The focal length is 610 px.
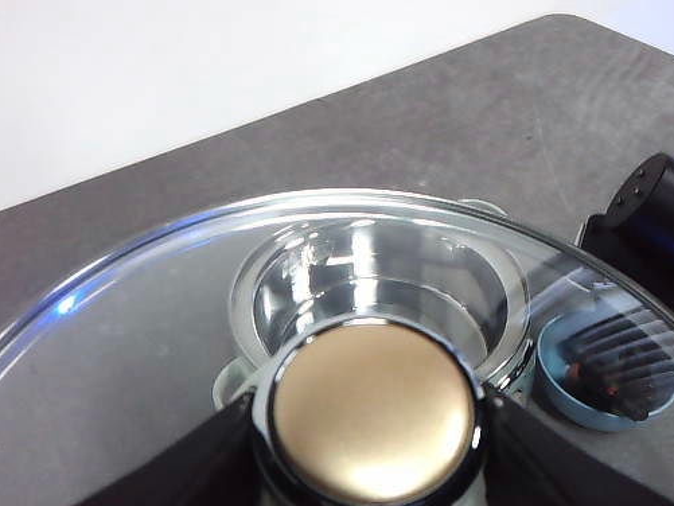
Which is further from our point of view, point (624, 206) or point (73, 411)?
point (624, 206)

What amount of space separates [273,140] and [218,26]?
167 millimetres

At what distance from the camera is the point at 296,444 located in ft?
0.33

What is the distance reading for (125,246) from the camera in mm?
186

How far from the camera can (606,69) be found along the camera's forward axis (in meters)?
0.99

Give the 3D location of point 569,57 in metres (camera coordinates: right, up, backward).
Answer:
(0.393, 0.330, -1.032)

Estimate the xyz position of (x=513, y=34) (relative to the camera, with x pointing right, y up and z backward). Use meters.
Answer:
(0.320, 0.397, -1.117)

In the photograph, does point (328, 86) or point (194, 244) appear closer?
point (194, 244)

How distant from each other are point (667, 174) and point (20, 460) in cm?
38.9

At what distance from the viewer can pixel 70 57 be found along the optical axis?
0.78 m

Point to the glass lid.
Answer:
(132, 361)

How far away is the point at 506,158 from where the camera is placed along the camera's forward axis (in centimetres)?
82.9

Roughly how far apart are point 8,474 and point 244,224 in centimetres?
9.5

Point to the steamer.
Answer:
[376,273]

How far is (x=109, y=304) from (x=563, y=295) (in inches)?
5.65

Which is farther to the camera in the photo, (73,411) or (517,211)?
(517,211)

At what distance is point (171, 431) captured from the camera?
0.20 metres

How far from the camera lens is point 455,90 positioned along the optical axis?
0.98 metres

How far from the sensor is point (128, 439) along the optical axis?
0.624ft
